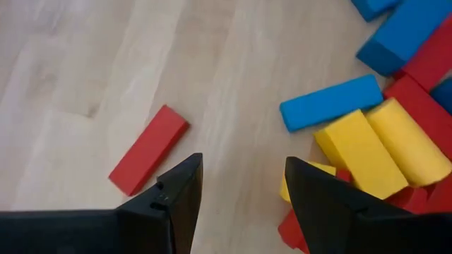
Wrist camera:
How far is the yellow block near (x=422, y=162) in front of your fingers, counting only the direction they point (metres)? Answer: Approx. 0.040 metres.
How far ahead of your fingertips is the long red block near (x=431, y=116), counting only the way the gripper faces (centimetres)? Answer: Approx. 6.6 centimetres.
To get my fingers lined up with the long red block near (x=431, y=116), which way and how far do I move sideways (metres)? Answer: Right by 0.141 metres.
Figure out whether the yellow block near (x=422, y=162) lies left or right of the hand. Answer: Right.
